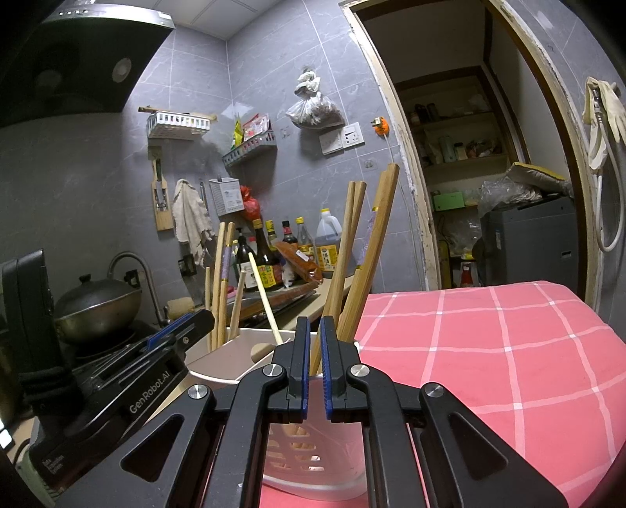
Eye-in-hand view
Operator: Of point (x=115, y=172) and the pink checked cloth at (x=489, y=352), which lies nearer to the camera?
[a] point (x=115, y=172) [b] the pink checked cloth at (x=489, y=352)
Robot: b
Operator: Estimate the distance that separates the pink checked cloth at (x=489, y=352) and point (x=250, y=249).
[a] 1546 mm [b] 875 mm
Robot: b
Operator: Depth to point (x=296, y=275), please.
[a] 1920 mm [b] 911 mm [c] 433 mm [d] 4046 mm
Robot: b
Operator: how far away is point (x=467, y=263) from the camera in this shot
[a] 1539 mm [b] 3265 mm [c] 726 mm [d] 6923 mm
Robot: a
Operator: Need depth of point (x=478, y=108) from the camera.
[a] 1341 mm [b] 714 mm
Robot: a
